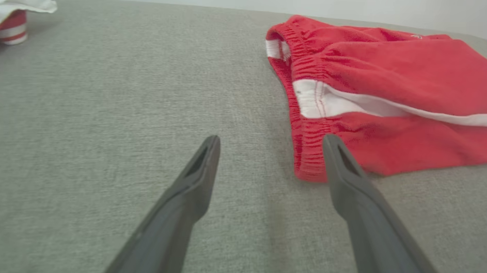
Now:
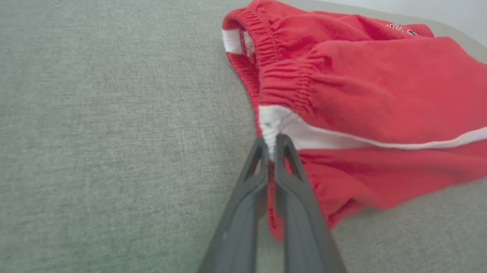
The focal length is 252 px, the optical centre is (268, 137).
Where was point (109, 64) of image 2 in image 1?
[185, 65]
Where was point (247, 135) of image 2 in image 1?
[281, 114]
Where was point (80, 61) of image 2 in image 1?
[165, 62]
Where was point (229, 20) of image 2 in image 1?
[271, 32]
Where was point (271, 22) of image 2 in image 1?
[303, 33]
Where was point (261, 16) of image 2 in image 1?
[295, 29]
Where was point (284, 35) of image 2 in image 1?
[314, 43]
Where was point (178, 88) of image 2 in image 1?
[233, 82]
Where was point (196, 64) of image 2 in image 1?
[245, 66]
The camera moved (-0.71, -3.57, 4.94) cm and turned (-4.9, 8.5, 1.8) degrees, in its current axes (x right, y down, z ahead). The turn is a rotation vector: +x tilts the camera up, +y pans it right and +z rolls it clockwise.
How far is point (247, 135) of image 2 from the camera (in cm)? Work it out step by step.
Same point in image 1: (281, 114)
Lens distortion: small
With the camera's turn undone = (281, 114) rotated by (4.9, -8.5, -1.8) degrees = (242, 92)
Parallax in y = 92 - 135 = -43 px
Pixels from centre = 92 - 137 = -45 px
Depth = (focal length * move down - pixels from centre * move ahead) / parallax = (252 * (-3.57) - (-45) * 4.94) / (-43) = (-899.64 - (-222.3)) / (-43) = -677.34 / (-43) = 15.8 cm
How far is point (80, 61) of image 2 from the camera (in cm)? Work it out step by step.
Same point in image 1: (165, 62)
Lens distortion: too large to triangulate
Depth by eye ~ 16.6 cm
